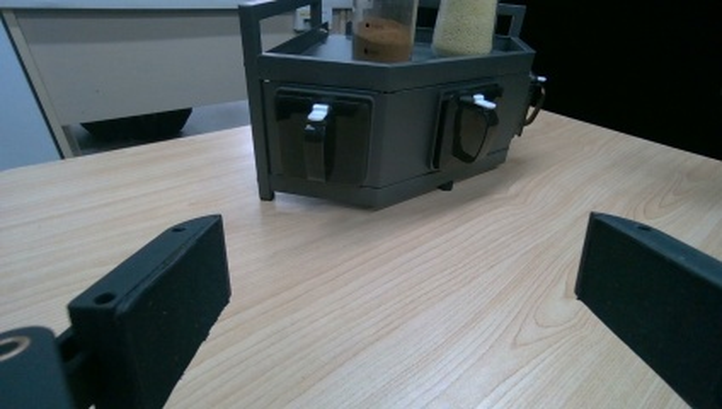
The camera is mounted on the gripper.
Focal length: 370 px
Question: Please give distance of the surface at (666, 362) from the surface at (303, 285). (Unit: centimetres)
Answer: Around 26.6 cm.

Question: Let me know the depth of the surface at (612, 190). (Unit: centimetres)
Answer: Approximately 50.7 cm.

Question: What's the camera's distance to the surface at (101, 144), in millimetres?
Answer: The camera is 1860 mm from the surface at (101, 144).

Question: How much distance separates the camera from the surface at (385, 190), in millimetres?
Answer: Looks like 415 mm.

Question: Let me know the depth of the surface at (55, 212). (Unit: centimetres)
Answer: I'd estimate 39.0 cm.

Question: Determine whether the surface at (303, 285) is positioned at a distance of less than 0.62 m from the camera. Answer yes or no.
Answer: Yes.

